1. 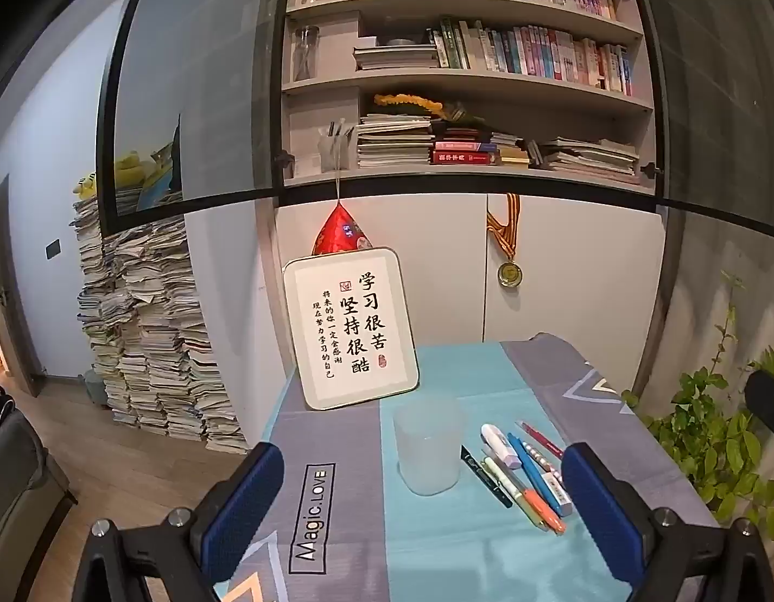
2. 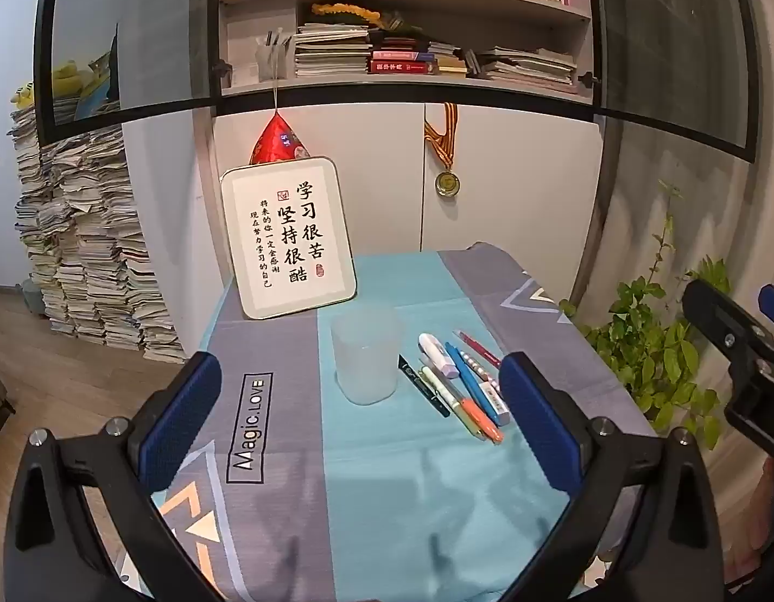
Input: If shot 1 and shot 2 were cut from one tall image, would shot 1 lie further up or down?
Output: up
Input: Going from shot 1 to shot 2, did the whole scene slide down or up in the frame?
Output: up
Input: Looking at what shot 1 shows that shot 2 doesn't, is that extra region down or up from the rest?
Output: up
